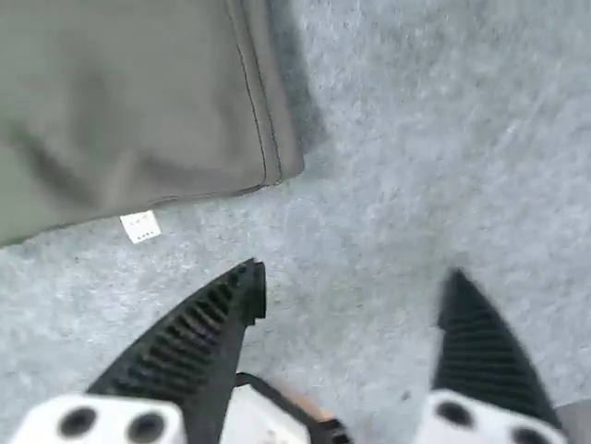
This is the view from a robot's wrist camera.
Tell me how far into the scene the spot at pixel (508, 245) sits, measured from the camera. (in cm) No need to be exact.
It's roughly 22 cm from the lens.
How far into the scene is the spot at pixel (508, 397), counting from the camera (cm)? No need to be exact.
The depth is 8 cm.
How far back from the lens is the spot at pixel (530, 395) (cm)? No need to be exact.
8 cm, roughly.
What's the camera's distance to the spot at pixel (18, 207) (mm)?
It's about 212 mm away.
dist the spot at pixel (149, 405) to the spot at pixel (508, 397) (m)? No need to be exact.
The distance is about 0.07 m.
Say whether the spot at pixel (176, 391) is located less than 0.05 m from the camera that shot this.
No.
